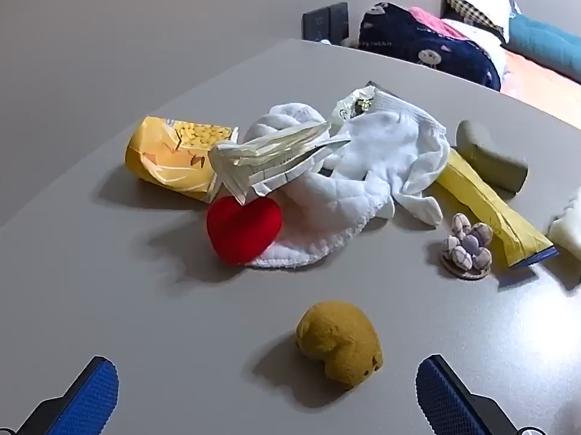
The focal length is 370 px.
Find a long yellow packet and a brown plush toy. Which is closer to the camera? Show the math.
Long yellow packet: at (491, 208), depth ≈ 22.7 cm
Brown plush toy: at (338, 342), depth ≈ 17.2 cm
Comparison: 17.2 < 22.7
Answer: brown plush toy
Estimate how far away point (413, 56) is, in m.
0.59
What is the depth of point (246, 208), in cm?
22.6
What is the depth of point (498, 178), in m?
0.27
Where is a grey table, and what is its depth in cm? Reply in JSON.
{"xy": [90, 257], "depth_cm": 25.4}
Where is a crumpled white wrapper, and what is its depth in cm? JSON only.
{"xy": [274, 158], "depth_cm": 21.1}
